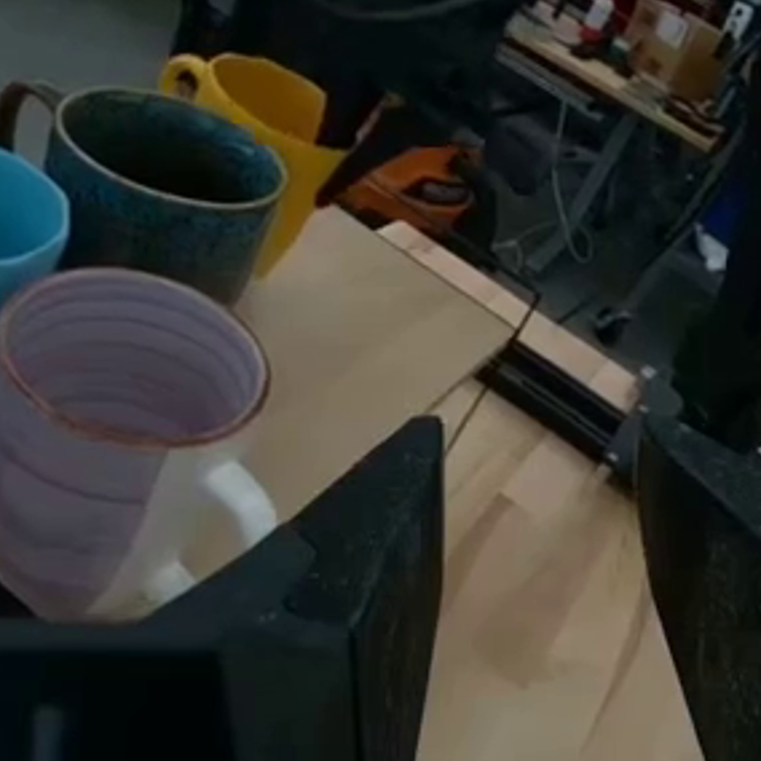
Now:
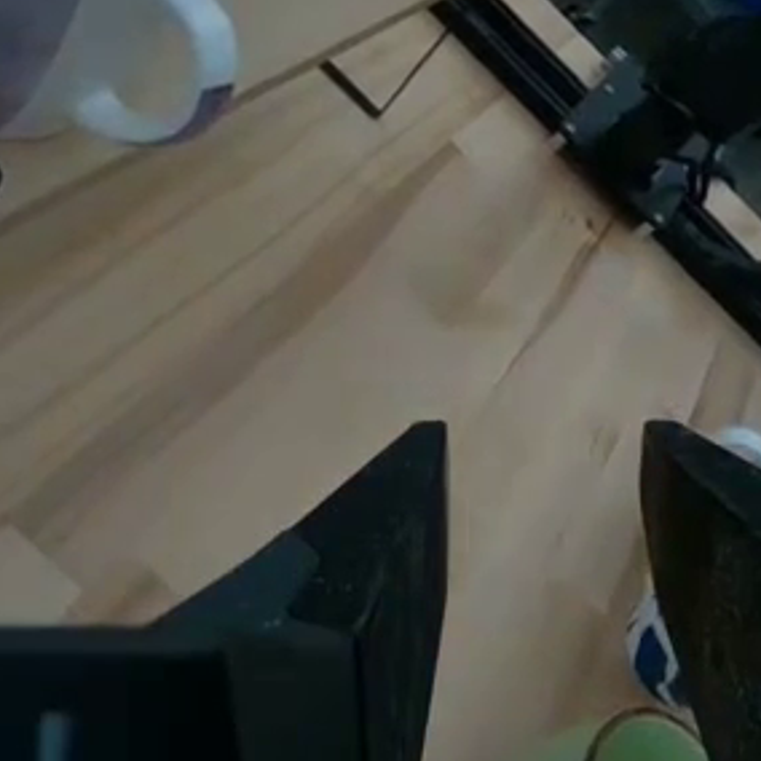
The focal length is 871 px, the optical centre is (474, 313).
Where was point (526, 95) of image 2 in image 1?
[566, 430]
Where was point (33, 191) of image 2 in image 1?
hidden
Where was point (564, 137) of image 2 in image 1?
[608, 467]
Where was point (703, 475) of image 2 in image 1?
on the gripper
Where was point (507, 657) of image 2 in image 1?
out of view
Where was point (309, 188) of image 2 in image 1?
hidden
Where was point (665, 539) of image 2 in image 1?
on the gripper
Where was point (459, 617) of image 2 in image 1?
out of view
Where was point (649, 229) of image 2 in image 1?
hidden
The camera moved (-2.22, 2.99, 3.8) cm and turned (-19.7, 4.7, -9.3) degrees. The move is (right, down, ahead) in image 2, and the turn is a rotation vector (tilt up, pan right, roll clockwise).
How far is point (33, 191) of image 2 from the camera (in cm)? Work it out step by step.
In image 1: hidden, so can't triangulate
Depth ≈ 26.6 cm
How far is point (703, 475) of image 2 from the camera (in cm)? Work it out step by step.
In image 1: it moves with the camera, so can't triangulate
Depth ≈ 8.6 cm
